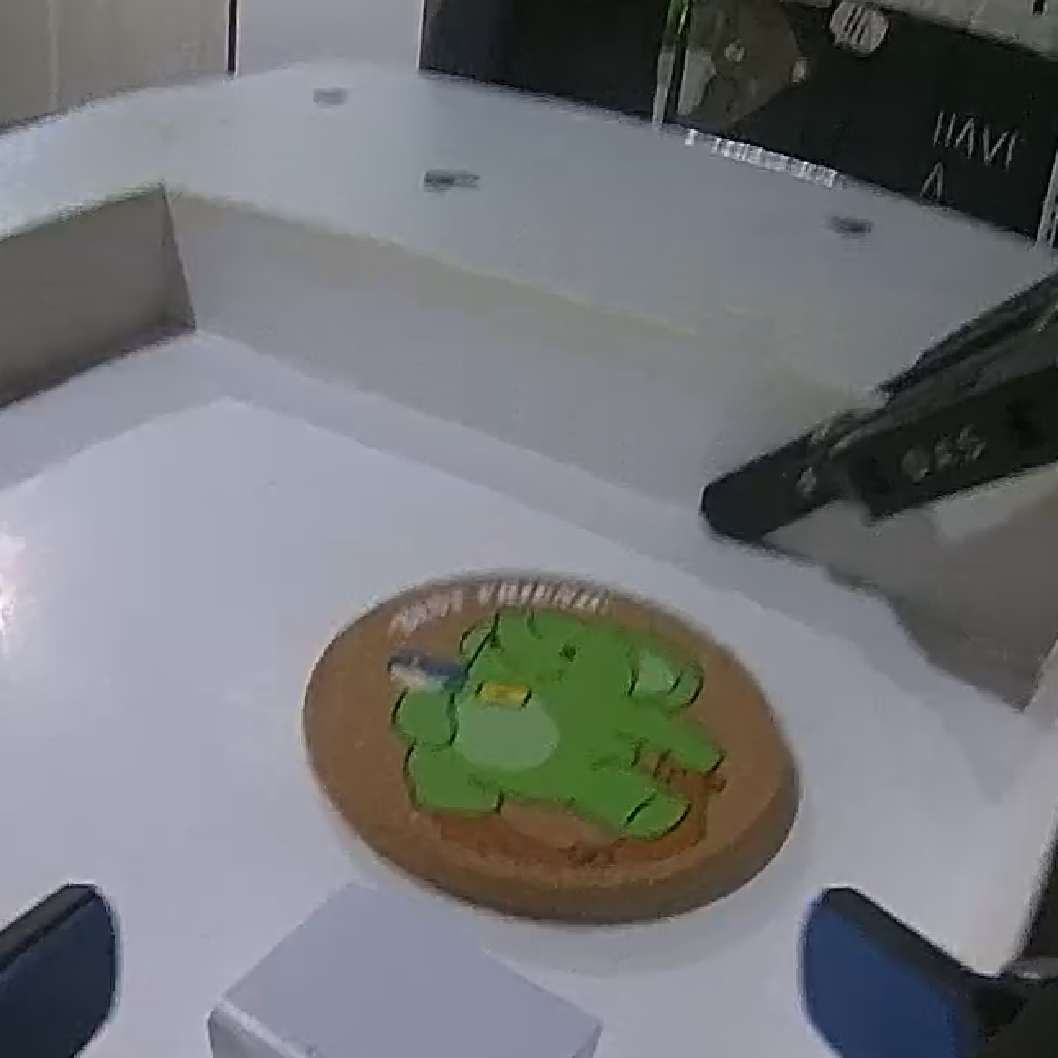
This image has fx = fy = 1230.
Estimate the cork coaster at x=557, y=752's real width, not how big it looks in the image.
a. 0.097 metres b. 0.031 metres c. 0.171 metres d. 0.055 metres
a
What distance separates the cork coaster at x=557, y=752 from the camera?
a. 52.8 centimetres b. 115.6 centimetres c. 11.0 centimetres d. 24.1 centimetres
d
